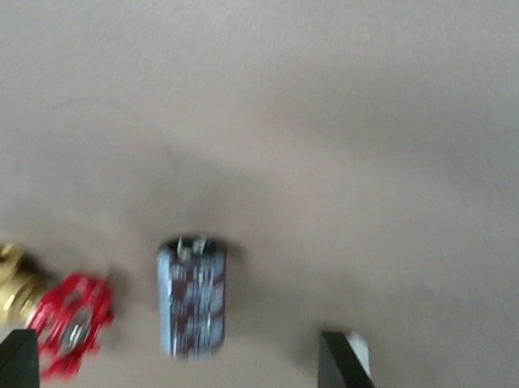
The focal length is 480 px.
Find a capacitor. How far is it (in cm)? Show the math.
Location: (193, 296)
Edge pixels: (191, 235), (191, 357)
Size in pixels = 357 - 235 = 122 px
True size ≈ 5.3 cm
Distance = focal length * true size / size in pixels = 480 * 5.3 / 122 = 20.9 cm
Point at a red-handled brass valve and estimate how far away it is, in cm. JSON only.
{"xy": [42, 311], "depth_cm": 19.8}
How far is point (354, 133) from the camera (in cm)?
18.9
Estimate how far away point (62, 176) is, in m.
0.227
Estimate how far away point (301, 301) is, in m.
0.215
